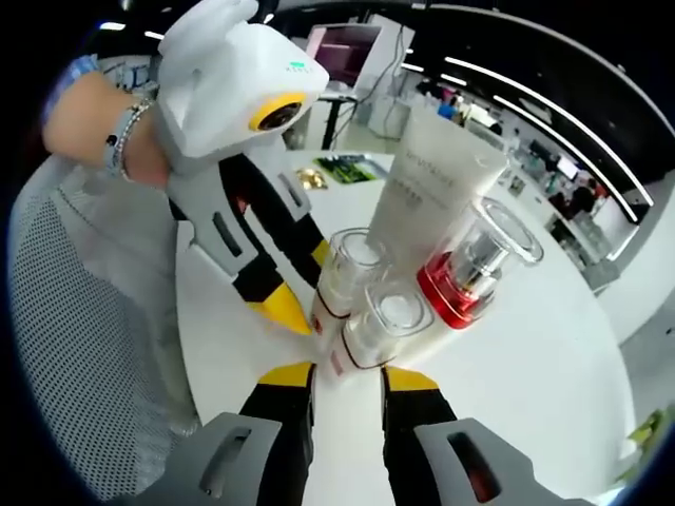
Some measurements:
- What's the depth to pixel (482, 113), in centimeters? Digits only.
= 363
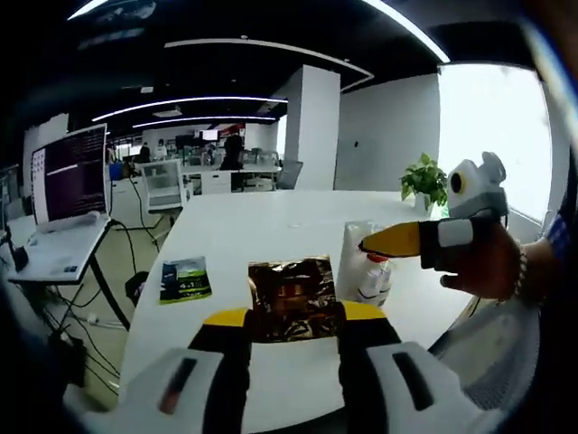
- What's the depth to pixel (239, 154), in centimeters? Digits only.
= 384
